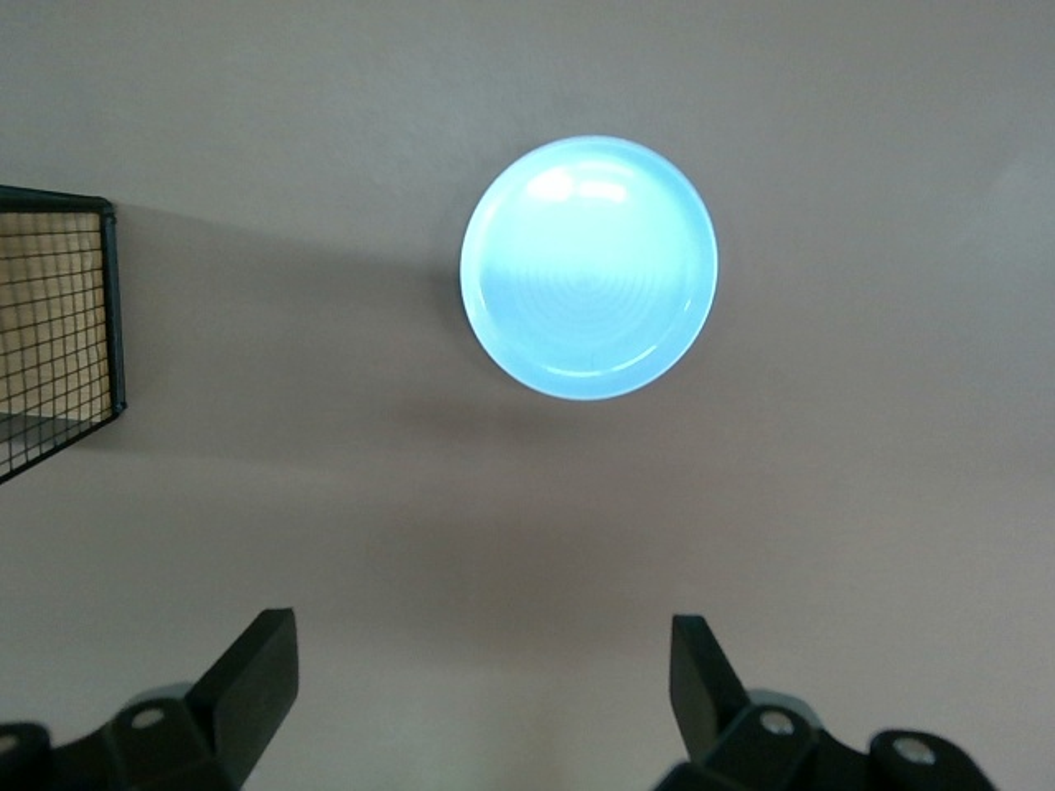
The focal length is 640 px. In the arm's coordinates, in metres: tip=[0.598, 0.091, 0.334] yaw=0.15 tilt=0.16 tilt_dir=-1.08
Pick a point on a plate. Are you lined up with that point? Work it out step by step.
Plate: pixel (590, 248)
Going straight down, the gripper lands at: (488, 359)
Offset right in the picture ≈ 0.077 m
Offset up in the picture ≈ 0.082 m
Picture right, in the arm's axes = (cos(yaw), sin(yaw)) = (cos(0.15), sin(0.15)) = (0.989, 0.149)
Picture up, in the arm's axes = (-sin(yaw), cos(yaw)) = (-0.149, 0.989)
Move = offset right × picture right + offset up × picture up = 0.077 × (0.989, 0.149) + 0.082 × (-0.149, 0.989) = (0.064, 0.093) m
Target = tip + move = (0.598, 0.091) + (0.064, 0.093) = (0.662, 0.184) m
Length of the move = √(0.064² + 0.093²) = 0.113 m
Lined up (within 0.02 m)? 0.113 ≥ 0.02, so no
